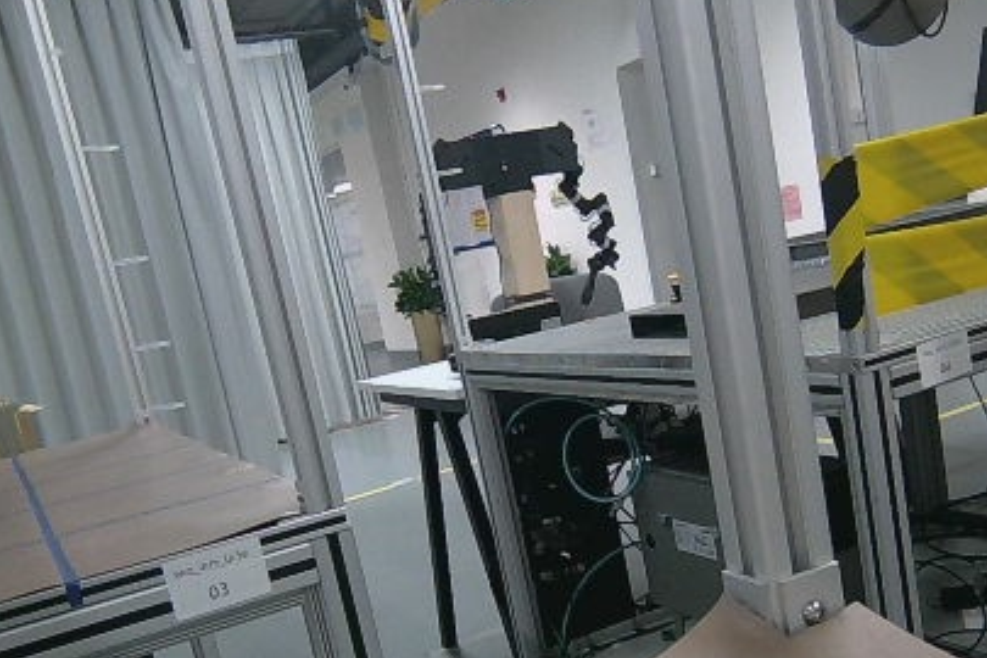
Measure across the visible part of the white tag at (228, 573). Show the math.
Real span ~ 8.1 cm
Opposite edges: (169, 591), (265, 562)
Span in pixels = sqrt((265 - 169)**2 + (591 - 562)**2) = 100 px
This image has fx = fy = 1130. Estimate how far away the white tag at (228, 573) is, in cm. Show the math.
Depth = focal length * real span / span in pixels = 1130 * 8.1 / 100 = 91.5 cm
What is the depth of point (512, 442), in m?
2.415
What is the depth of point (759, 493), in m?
0.423
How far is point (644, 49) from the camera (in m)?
0.413
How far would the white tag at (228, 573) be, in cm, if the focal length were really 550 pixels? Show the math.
Depth = focal length * real span / span in pixels = 550 * 8.1 / 100 = 44.5 cm
